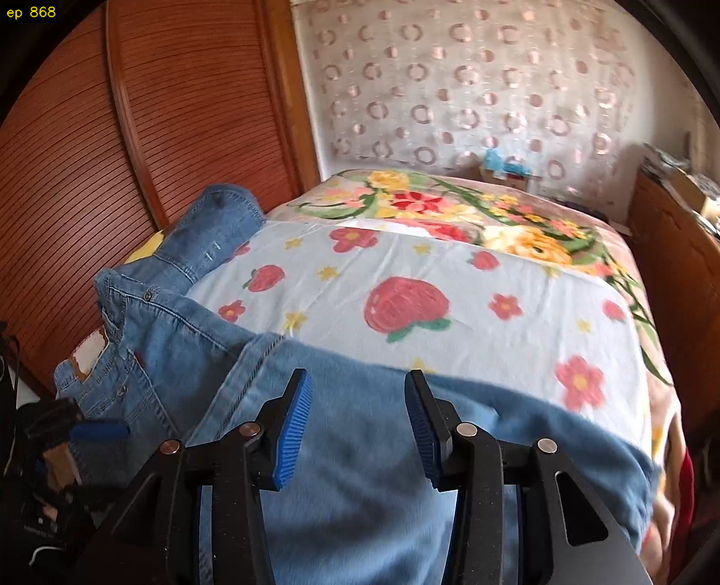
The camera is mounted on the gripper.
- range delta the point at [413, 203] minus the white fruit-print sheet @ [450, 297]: 73.5 centimeters
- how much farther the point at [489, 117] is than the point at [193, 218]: 93.5 centimeters
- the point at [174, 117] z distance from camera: 58.1 centimeters
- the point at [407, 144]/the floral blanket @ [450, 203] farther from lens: The point at [407, 144]
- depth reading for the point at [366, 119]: 161.1 centimeters
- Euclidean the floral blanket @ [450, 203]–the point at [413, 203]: 15.1 centimeters
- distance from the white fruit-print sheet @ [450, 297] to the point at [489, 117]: 171.0 centimeters
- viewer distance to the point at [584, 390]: 18.1 centimeters
